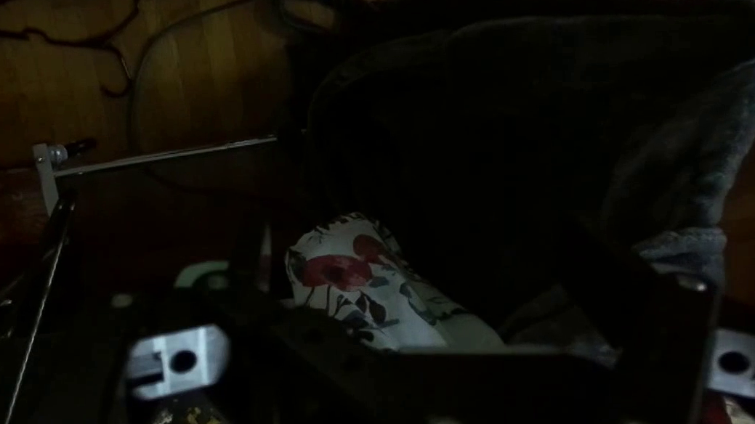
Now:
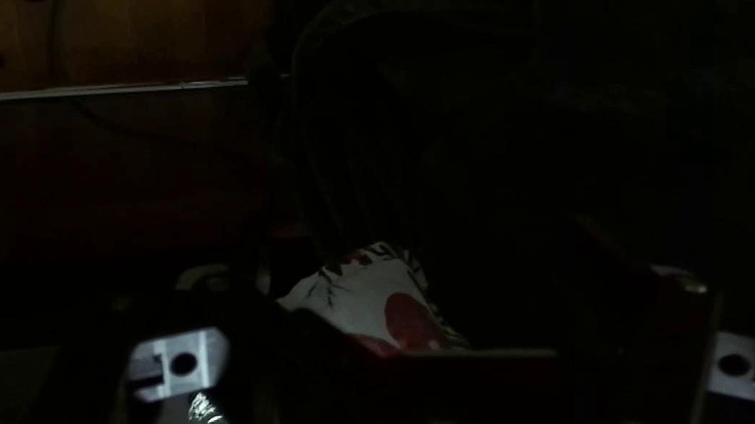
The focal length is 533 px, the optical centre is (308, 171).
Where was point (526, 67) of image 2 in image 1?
[449, 95]
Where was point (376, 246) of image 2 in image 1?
[353, 214]
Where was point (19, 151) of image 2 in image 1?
[109, 210]
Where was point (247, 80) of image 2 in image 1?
[276, 137]
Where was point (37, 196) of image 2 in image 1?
[123, 245]
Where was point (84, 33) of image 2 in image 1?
[153, 117]
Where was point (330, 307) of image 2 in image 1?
[319, 243]
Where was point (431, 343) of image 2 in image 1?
[380, 256]
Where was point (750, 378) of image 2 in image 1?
on the gripper
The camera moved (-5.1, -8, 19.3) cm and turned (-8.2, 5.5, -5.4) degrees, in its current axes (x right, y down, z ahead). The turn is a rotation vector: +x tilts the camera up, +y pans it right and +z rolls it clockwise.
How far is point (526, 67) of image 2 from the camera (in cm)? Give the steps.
Match in image 1: (449, 95)
Lens distortion: small
Corrected for the turn = (449, 95) rotated by (8.2, -5.5, 5.4) degrees = (409, 29)
Shift in x = 409 - 526 = -117 px
Pixels from centre = 409 - 308 = 101 px
Depth = (focal length * move right - pixels from centre * move ahead) / shift = (533 * (-5.1) - 101 * 19.3) / (-117) = (-2718.3 - 1949.3) / (-117) = -4667.6 / (-117) = 39.9 cm
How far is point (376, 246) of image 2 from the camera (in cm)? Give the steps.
Match in image 1: (353, 214)
Lens distortion: small
Corrected for the turn = (353, 214) rotated by (8.2, -5.5, 5.4) degrees = (301, 139)
Shift in y = 139 - 246 = -107 px
Pixels from centre = 139 - 171 = -32 px
Depth = (focal length * move down - pixels from centre * move ahead) / shift = (533 * (-8) - (-32) * 19.3) / (-107) = (-4264 - (-617.6)) / (-107) = -3646.4 / (-107) = 34.1 cm
